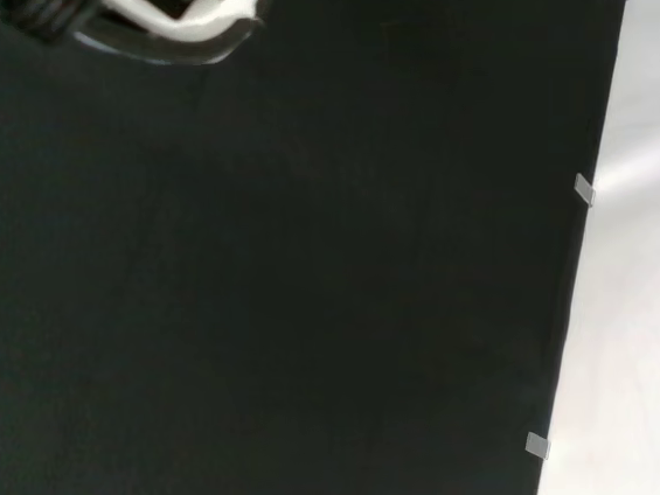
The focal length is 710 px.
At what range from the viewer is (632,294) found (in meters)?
0.71

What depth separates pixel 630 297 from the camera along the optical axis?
70.9 cm

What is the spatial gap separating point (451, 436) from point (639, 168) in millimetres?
368

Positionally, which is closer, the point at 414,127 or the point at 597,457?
the point at 414,127

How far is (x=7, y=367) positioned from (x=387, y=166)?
0.945 ft

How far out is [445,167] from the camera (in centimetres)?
56.3

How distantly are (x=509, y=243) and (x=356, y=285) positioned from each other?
221 mm

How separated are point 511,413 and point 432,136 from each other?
0.28 meters

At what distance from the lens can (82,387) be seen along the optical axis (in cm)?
33.2

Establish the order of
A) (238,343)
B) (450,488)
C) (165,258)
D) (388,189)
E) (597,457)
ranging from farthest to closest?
1. (597,457)
2. (450,488)
3. (388,189)
4. (238,343)
5. (165,258)

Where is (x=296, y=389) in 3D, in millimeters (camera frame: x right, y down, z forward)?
(-21, 88, 439)

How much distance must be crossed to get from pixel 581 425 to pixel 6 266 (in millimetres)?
567

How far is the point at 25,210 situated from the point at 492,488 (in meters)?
0.48

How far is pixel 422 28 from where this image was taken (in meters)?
0.53

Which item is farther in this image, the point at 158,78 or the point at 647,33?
the point at 647,33

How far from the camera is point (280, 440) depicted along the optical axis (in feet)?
1.41

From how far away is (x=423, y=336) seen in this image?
54.4cm

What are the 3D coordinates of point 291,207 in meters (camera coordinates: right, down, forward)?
(-0.023, -0.025, 0.433)

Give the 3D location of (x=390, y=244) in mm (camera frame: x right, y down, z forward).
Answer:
(44, -2, 511)

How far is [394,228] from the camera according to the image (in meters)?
0.51

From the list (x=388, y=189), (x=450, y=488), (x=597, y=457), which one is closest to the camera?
(x=388, y=189)

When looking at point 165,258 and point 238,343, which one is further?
point 238,343

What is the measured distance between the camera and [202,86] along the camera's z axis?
1.245 feet
